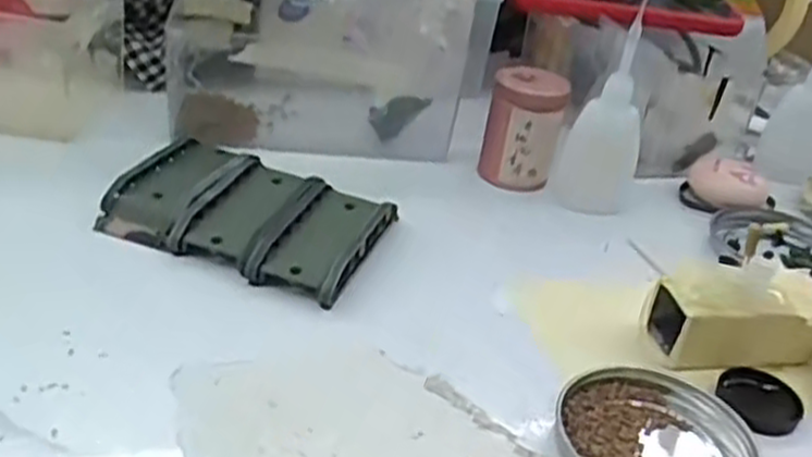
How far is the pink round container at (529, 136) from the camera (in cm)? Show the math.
Edge pixels: (536, 67), (513, 190)
True size ≈ 7.6 cm
Size in pixels = √((536 − 513)² + (190 − 67)²) = 125 px
Focal length ≈ 860 px
Depth = focal length × true size ÷ size in pixels = 860 × 7.6 ÷ 125 = 52.3 cm
